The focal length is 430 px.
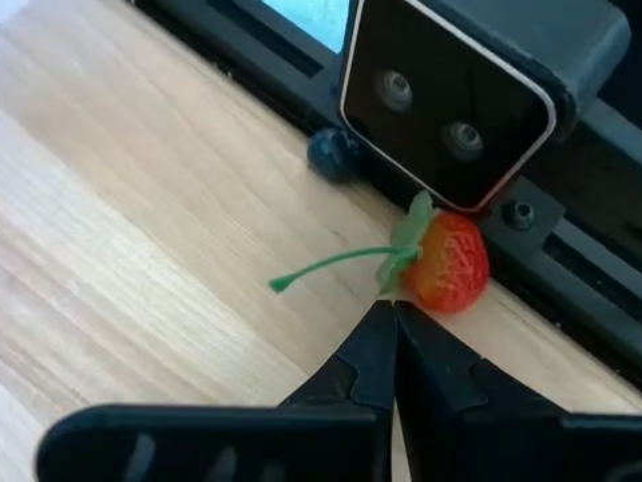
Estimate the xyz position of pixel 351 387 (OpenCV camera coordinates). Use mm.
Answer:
(4, 21, 63)

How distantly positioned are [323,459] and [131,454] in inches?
0.61

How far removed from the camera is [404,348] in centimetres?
8.3

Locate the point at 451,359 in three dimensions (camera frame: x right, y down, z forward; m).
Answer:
(0.022, 0.020, 0.071)

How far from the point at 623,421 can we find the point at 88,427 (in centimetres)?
4.3

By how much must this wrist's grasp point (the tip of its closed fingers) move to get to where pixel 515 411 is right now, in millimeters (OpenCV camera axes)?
(7, 2, -53)

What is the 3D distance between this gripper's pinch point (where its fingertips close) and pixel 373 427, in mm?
76

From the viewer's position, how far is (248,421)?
35 millimetres

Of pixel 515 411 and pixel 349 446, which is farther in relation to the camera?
pixel 515 411

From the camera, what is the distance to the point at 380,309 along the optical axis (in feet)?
0.314

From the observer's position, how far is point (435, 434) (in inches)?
2.60

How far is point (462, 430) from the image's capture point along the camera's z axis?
55 millimetres

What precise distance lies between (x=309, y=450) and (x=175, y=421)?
1.1cm

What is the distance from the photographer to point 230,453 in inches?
1.39

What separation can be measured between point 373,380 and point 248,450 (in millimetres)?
33

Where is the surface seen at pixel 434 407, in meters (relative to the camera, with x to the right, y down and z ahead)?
(0.018, 0.026, 0.066)

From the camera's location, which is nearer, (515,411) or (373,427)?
(373,427)

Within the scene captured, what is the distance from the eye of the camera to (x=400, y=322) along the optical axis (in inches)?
3.52

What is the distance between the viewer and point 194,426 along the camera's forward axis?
0.114 feet

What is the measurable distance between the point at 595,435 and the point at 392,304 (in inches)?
2.60

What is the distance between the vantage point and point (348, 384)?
6.4 cm
